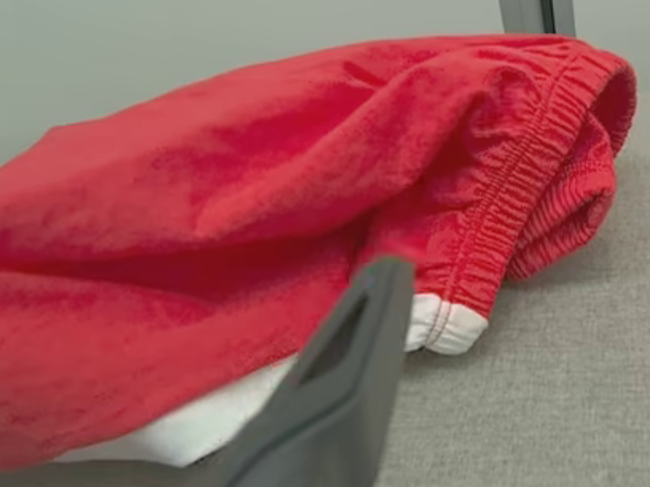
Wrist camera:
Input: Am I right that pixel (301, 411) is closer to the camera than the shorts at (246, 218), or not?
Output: Yep.
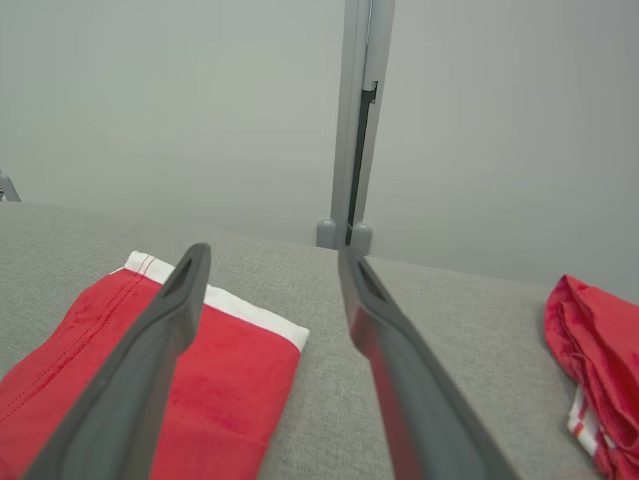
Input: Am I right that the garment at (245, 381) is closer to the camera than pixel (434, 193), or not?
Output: Yep.
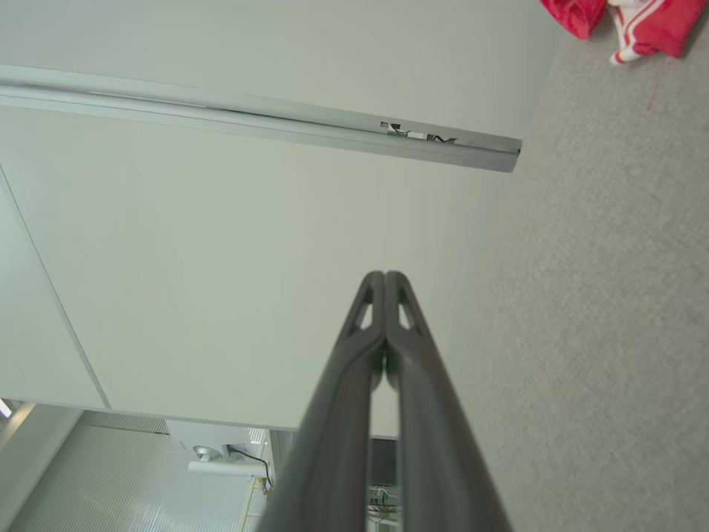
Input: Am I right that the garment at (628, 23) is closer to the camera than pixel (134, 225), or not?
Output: Yep.
